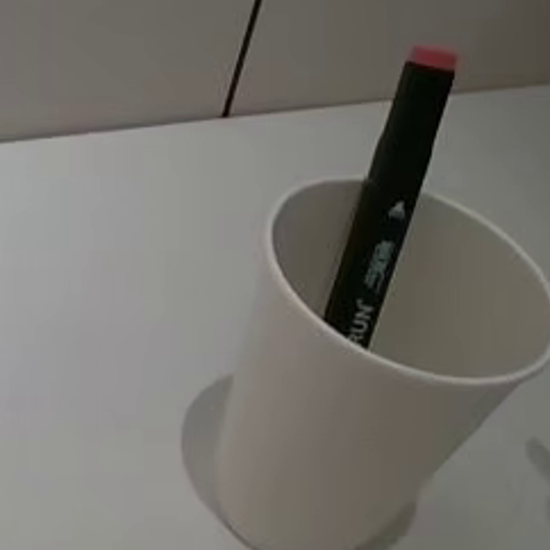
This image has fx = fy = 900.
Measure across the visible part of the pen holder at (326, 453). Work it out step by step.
True size ≈ 12.3 cm
Edges: (214, 486), (480, 216)
Size in pixels = √((480 - 214)² + (486 - 216)²) = 379 px
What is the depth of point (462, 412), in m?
0.235
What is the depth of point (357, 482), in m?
0.262
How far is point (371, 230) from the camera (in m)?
0.268
